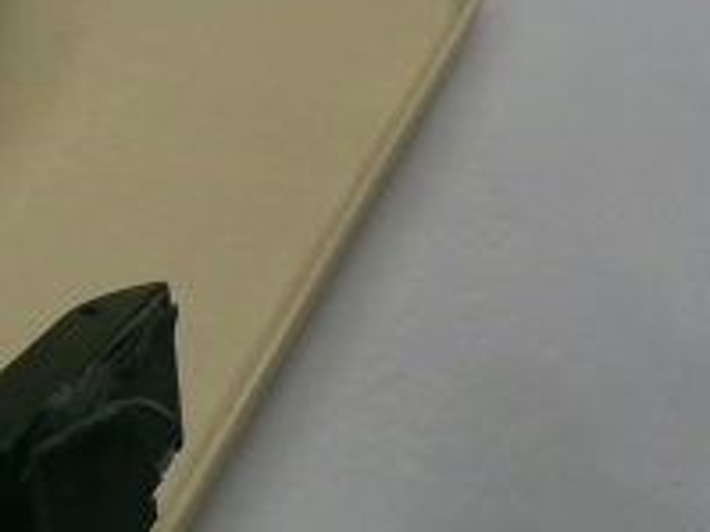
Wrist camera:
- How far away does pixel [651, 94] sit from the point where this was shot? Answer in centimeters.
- roughly 20.3 cm
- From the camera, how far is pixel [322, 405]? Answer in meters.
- roughly 0.164 m
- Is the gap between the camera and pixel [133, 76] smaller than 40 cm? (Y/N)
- Y
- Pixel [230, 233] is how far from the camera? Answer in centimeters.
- roughly 18.7 cm
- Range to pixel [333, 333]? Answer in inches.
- roughly 6.8 in
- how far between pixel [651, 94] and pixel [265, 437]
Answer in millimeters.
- roughly 134 mm
